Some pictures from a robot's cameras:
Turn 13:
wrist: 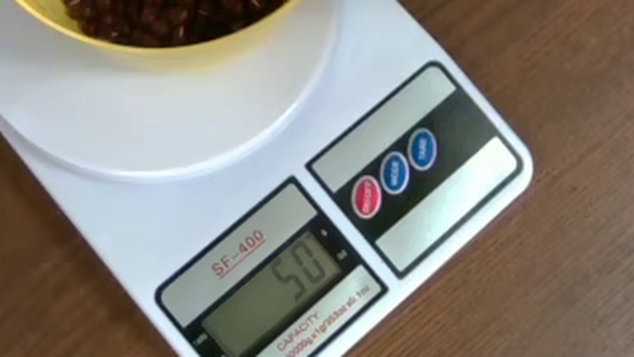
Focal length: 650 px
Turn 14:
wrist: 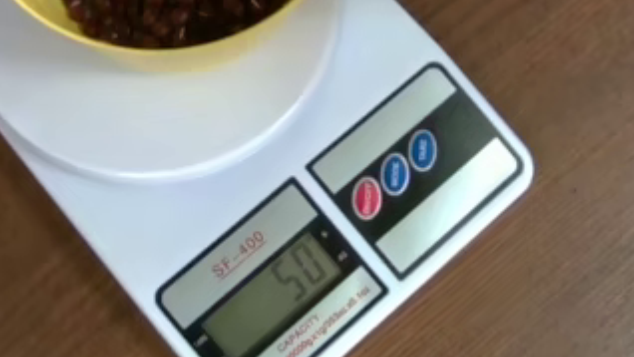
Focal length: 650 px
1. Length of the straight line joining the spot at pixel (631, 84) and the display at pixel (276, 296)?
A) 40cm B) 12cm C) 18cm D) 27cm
C
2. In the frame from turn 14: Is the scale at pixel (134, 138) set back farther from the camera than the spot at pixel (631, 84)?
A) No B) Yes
A
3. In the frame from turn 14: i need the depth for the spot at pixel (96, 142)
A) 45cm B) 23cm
B
